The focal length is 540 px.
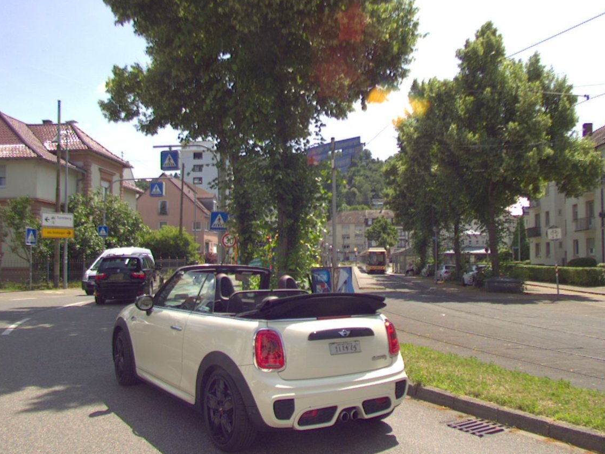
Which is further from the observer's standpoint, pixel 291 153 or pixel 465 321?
pixel 465 321

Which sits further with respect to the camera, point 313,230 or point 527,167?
point 527,167

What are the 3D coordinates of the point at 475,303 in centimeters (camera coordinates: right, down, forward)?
(649, 278, 2035)

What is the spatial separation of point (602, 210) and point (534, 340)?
33081 millimetres

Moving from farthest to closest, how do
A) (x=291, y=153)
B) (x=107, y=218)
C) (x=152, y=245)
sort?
(x=152, y=245), (x=107, y=218), (x=291, y=153)

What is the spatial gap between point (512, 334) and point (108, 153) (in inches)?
1392

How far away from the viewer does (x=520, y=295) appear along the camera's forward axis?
24.3m

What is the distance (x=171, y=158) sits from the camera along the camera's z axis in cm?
2310

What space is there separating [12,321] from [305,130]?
316 inches

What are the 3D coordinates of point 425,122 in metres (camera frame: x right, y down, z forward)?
(6.38, -5.29, 28.46)

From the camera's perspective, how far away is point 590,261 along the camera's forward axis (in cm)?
4118

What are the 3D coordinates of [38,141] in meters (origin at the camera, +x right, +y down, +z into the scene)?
(-18.40, -5.80, 36.80)

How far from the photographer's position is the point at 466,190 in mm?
29861

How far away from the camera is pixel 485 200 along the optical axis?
29.2 m

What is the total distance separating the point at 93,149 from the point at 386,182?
26280mm

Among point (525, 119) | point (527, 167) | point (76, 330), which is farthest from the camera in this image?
point (525, 119)

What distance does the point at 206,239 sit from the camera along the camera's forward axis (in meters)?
69.6

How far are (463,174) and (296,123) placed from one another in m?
20.3

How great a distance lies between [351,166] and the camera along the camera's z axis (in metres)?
8.62

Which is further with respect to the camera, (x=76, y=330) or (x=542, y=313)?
(x=542, y=313)

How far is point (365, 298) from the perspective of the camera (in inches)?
163

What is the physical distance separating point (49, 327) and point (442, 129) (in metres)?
21.7

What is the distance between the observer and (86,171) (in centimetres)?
3562
